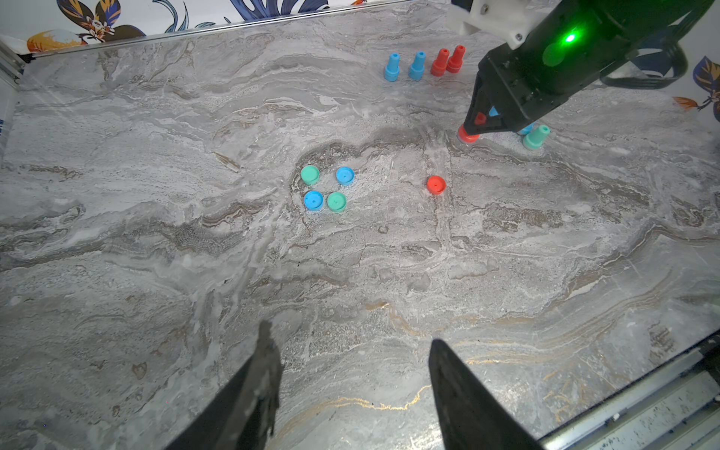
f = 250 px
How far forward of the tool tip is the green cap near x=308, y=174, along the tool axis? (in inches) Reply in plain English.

To be level with the green cap near x=308, y=174, the gripper must still advance 11.2 inches.

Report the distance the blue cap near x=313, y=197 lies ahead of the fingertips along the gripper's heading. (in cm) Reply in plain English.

The blue cap near x=313, y=197 lies ahead of the gripper tips, along the gripper axis, by 25.4 centimeters.

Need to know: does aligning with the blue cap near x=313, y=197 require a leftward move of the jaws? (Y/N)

Y

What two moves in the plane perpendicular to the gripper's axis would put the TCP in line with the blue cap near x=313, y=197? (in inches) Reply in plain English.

To line the gripper up with the blue cap near x=313, y=197 in its own frame, it should move 2.2 inches left and 2.0 inches down.

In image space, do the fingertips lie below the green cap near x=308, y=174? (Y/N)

Y.

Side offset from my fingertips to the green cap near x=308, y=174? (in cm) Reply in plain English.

The arm's lateral step to align the jaws with the green cap near x=308, y=174 is 6.5 centimeters left.

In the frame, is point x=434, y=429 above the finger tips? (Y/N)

N.

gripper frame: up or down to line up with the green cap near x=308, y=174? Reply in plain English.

For pointing at the green cap near x=308, y=174, the required vertical shift in the gripper's frame is down.

